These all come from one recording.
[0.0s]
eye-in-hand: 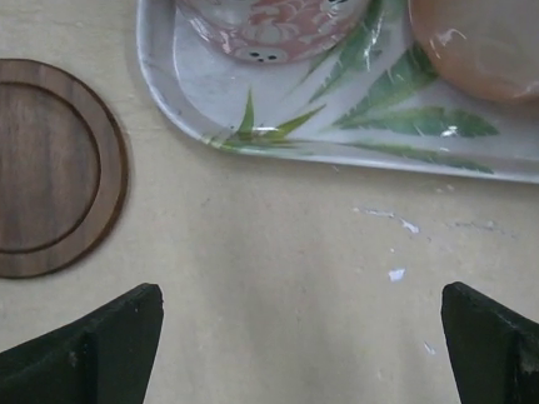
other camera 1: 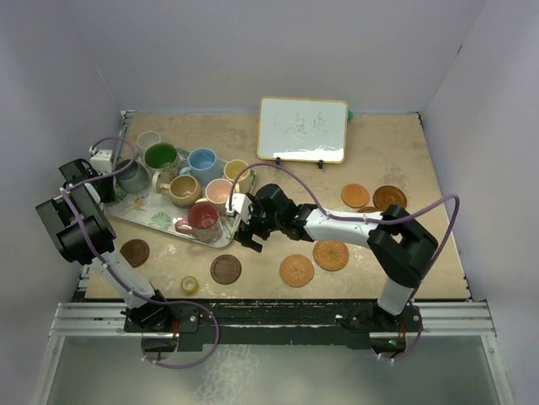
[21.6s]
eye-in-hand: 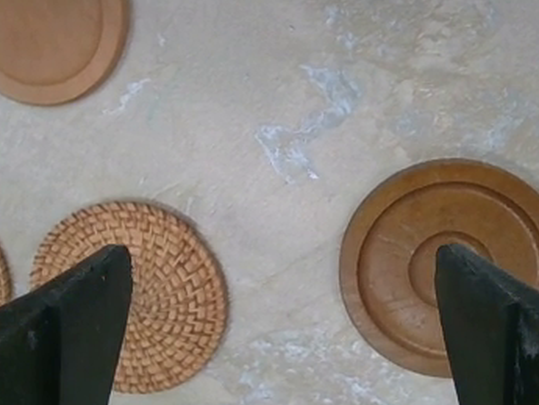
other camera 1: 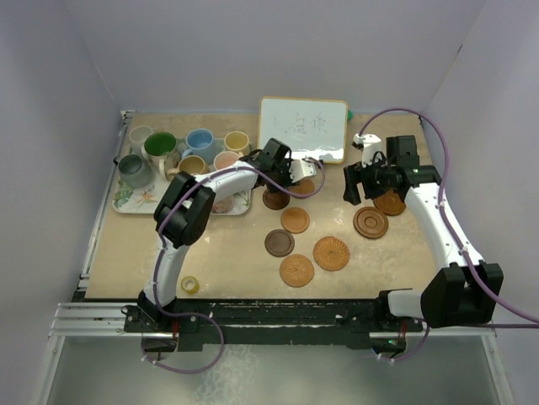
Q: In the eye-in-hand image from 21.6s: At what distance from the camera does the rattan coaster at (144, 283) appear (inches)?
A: 12.8
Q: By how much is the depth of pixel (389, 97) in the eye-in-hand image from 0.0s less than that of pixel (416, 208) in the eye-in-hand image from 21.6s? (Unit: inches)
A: 3.0
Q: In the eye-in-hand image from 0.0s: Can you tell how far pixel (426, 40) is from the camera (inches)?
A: 8.1
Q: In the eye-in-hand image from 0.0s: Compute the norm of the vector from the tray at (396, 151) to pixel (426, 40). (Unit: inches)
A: 1.8
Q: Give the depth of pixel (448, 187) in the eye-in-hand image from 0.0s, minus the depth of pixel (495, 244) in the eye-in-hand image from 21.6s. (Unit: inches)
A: -3.0
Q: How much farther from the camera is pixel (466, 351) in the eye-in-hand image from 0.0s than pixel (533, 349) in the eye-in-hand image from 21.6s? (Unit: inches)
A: 1.2
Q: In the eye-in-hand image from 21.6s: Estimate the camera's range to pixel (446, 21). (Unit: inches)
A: 11.0
